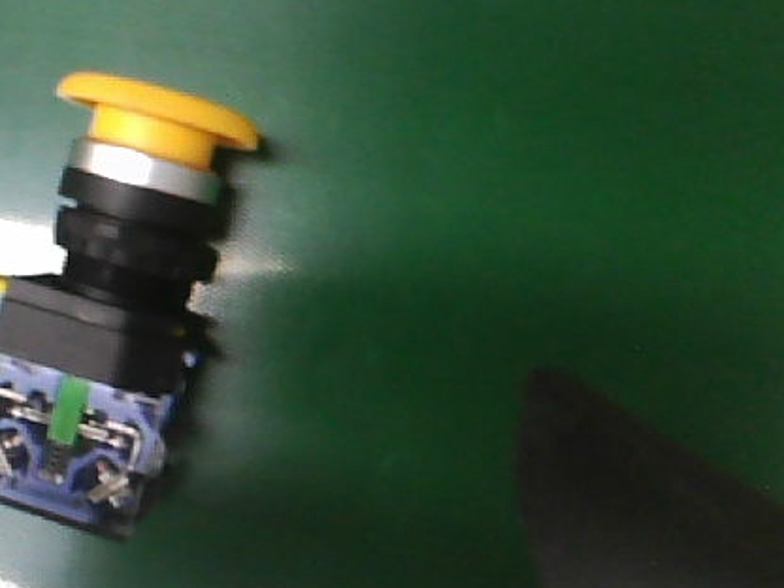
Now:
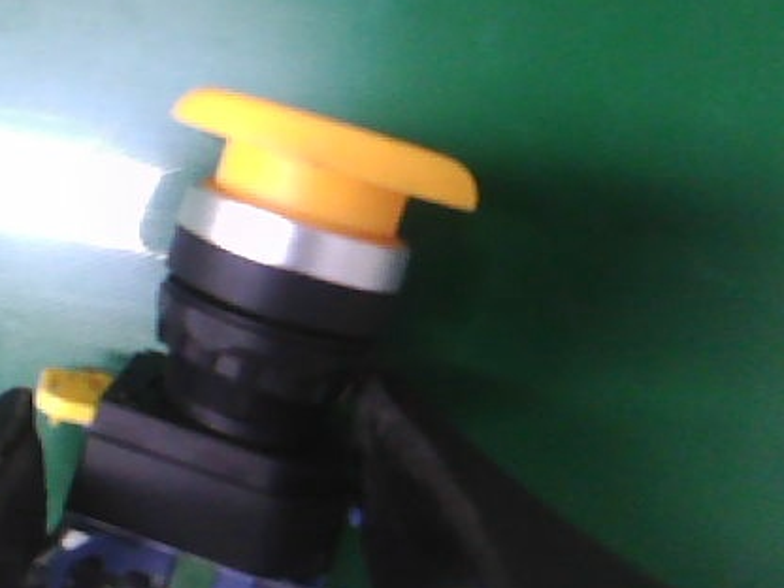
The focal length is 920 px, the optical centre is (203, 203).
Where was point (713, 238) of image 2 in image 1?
[590, 231]
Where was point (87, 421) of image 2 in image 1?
moved
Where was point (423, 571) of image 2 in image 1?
on the gripper
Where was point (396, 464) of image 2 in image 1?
on the gripper
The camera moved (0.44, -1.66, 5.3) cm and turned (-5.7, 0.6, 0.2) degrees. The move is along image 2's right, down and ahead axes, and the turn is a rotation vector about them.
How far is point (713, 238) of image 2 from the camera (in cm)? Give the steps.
Same point in image 1: (590, 231)
Lens distortion: small
Corrected for the turn = (590, 231) rotated by (5.7, -0.6, -0.2) degrees = (579, 138)
Parallax in x = 579 - 713 = -134 px
Pixels from centre = 579 - 203 = 376 px
Depth = (focal length · move right - pixels from centre · move ahead) / parallax = (920 · 0.44 - 376 · 5.3) / (-134) = (404.8 - 1992.8) / (-134) = -1588 / (-134) = 11.9 cm
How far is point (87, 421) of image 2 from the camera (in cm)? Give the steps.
Same point in image 1: it moved, so can't triangulate
Depth ≈ 10.7 cm
